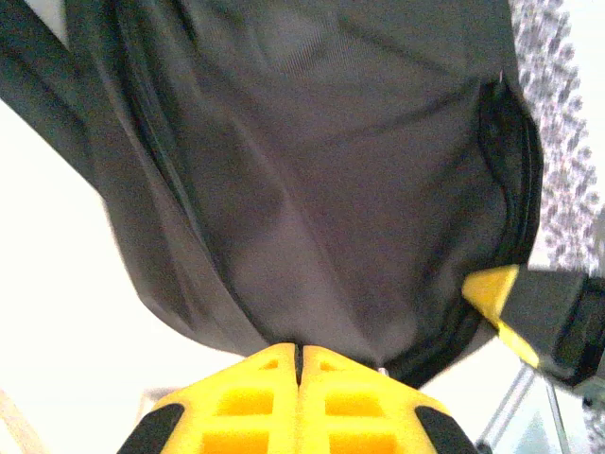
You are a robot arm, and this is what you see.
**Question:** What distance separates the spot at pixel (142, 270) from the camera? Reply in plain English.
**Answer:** Estimated at 21.0 centimeters.

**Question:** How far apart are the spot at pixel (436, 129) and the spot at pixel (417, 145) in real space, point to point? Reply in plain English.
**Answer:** Approximately 2.2 centimeters.

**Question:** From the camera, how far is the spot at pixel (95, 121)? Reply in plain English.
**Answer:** The camera is 19.1 centimeters from the spot at pixel (95, 121).

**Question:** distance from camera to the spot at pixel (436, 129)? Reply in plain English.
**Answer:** About 27.9 centimeters.

